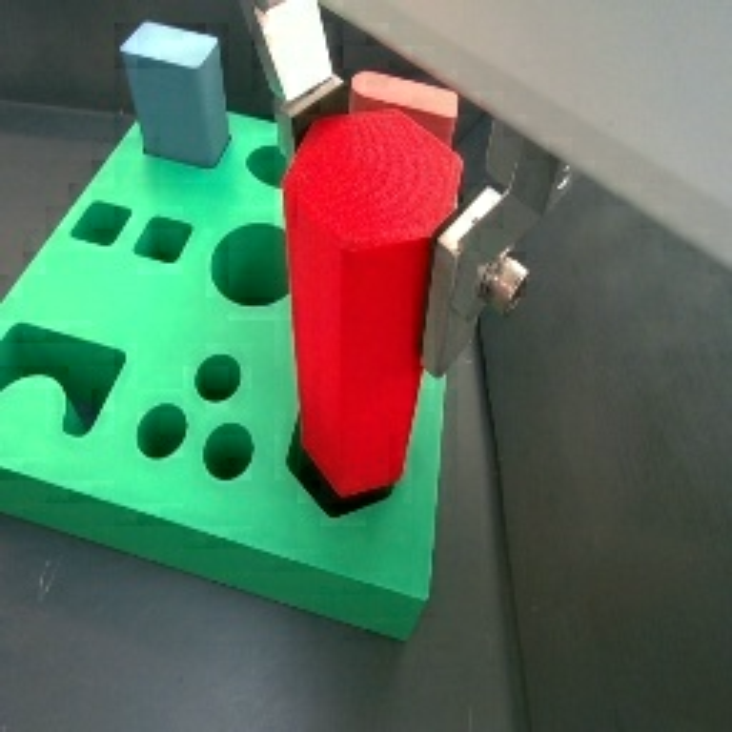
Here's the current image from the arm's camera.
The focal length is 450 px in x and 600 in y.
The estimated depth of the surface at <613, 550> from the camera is 196 millimetres.
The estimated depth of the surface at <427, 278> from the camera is 128 millimetres.
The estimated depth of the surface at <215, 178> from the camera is 290 millimetres.
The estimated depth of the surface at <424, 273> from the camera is 126 millimetres.
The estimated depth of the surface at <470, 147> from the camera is 396 millimetres.
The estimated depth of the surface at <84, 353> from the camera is 229 millimetres.
